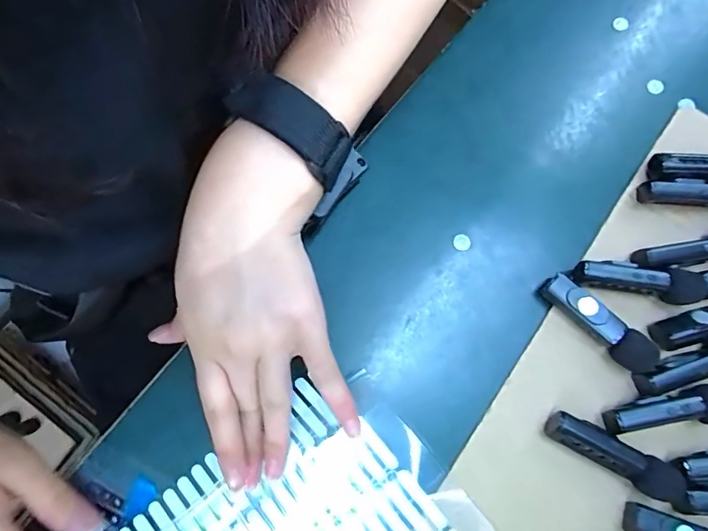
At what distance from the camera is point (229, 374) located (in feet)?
0.707

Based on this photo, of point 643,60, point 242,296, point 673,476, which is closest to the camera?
point 242,296

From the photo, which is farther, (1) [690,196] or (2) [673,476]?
(1) [690,196]

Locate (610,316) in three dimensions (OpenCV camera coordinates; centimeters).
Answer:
(13.7, 2.7, 25.5)

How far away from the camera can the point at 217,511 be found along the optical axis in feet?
0.766

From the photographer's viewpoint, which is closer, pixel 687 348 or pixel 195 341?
pixel 195 341

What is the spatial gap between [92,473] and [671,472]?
293 mm

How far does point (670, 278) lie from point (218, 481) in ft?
0.870

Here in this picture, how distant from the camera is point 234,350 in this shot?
206mm

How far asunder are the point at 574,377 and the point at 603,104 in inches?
7.25

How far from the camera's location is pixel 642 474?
0.238 meters

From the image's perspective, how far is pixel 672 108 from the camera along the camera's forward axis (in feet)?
1.002

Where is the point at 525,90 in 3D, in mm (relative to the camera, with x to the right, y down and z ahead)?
(119, -122, 329)

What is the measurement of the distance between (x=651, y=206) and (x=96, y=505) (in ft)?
1.161

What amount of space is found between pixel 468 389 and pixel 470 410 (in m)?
0.011

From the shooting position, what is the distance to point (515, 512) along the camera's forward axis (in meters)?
0.238

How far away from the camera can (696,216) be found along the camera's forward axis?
28.3 cm

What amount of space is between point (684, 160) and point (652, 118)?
1.51 inches

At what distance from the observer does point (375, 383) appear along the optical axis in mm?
255

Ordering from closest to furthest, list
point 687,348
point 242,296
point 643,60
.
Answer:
1. point 242,296
2. point 687,348
3. point 643,60

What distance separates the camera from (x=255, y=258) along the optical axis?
199mm

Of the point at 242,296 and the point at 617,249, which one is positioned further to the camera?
the point at 617,249

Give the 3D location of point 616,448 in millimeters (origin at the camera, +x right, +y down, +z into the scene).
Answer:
(130, 92, 237)
